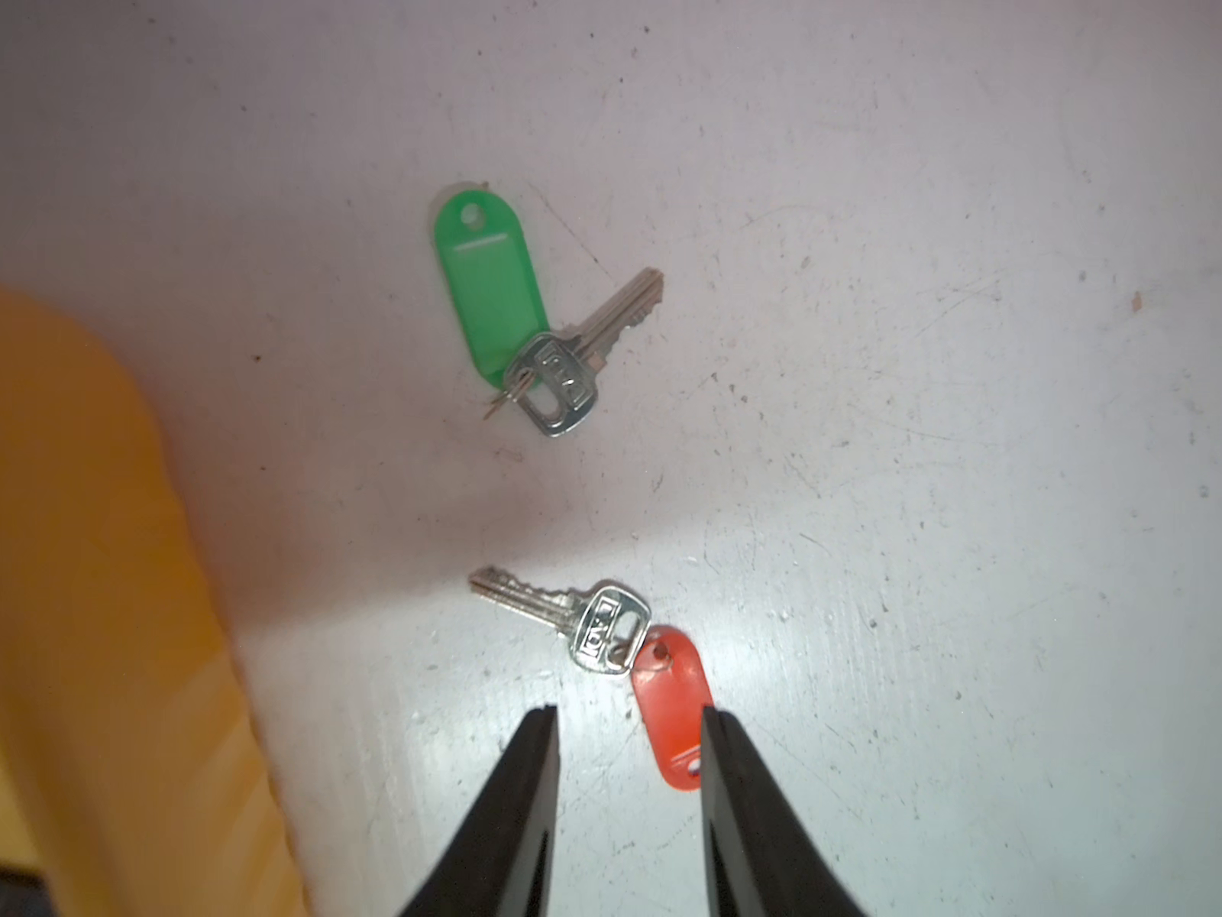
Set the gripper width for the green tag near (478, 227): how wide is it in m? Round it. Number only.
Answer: 0.02
